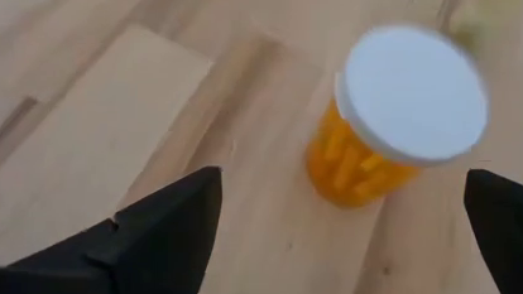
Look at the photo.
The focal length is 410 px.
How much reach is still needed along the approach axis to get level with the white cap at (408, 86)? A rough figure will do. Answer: 0.02 m
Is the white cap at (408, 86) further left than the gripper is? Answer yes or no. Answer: No
